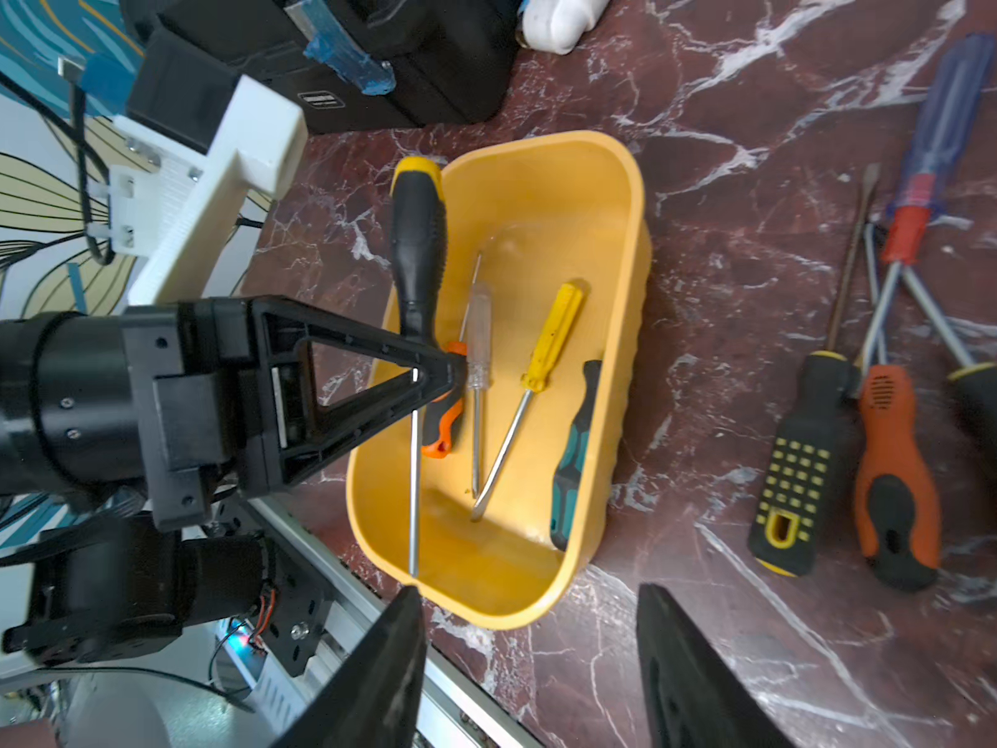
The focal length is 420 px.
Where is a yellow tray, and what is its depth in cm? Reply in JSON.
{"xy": [543, 198], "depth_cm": 28.7}
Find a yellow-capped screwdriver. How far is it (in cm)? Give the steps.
Location: (559, 320)
Edge pixels: (474, 520), (575, 284)
Apparent size = sqrt((575 - 474)^2 + (520 - 284)^2) = 257 px
True size ≈ 16.0 cm
Depth = focal length * true size / apparent size = 420 * 16.0 / 257 = 26.1 cm
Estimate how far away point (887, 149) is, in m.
0.212
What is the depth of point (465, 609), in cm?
20.5
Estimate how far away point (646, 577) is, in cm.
22.8
